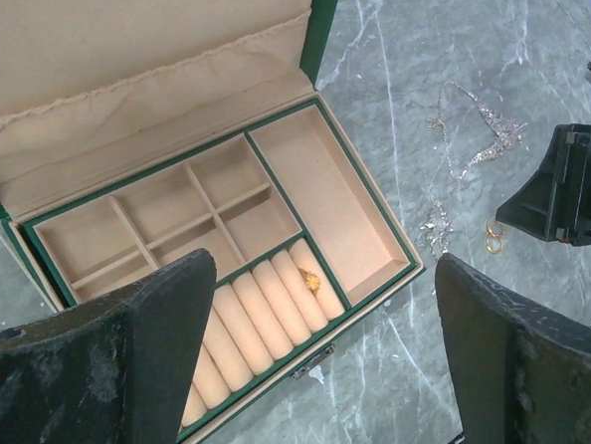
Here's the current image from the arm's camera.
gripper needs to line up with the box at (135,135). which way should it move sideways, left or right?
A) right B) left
B) left
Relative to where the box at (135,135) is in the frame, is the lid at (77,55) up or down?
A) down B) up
B) up
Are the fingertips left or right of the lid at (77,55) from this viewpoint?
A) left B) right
B) right
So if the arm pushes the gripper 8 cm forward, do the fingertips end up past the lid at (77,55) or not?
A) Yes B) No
B) No
